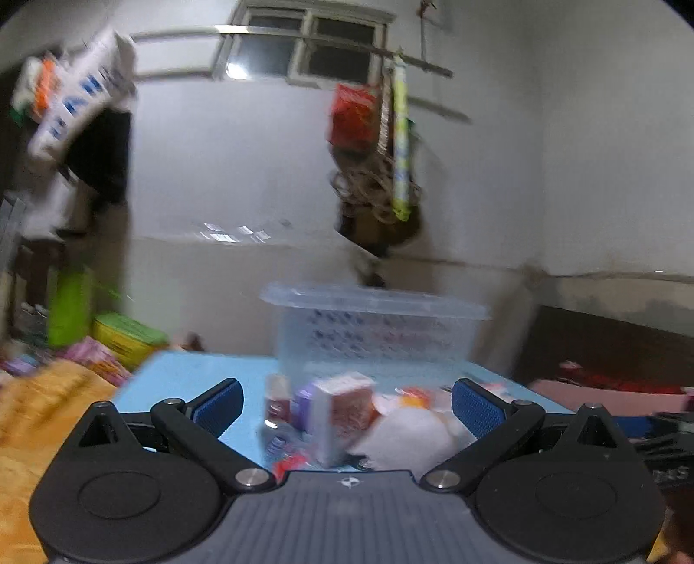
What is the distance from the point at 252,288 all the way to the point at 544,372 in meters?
1.22

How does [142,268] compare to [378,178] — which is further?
[142,268]

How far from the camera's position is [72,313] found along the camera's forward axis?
79.5 centimetres

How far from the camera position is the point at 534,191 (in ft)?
4.35

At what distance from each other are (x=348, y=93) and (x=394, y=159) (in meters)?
0.33

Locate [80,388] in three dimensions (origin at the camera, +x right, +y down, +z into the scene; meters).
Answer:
(-0.728, 0.220, 0.641)

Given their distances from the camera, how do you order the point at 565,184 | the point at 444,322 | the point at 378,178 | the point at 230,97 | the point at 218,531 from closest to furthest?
1. the point at 218,531
2. the point at 444,322
3. the point at 378,178
4. the point at 230,97
5. the point at 565,184

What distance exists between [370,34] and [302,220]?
1.05 meters

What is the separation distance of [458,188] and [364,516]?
4.606 ft

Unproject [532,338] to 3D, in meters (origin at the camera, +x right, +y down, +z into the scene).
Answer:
(0.852, 0.140, 1.299)

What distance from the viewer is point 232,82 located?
3.360ft

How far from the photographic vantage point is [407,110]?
117.2cm

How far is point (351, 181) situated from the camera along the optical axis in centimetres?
98.9

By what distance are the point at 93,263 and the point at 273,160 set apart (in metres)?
0.83

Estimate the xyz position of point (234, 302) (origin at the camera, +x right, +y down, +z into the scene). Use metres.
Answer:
(-0.406, -0.019, 1.130)

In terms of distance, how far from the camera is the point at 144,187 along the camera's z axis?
1009 mm

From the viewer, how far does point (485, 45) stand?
120.7 centimetres

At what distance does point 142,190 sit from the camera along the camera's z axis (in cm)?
100.8

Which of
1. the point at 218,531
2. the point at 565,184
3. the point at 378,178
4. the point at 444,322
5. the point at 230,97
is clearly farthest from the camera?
the point at 565,184

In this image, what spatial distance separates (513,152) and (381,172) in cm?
85.4

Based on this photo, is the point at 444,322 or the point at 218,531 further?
the point at 444,322

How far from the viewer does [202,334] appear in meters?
1.12

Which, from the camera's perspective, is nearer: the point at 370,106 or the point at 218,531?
the point at 218,531
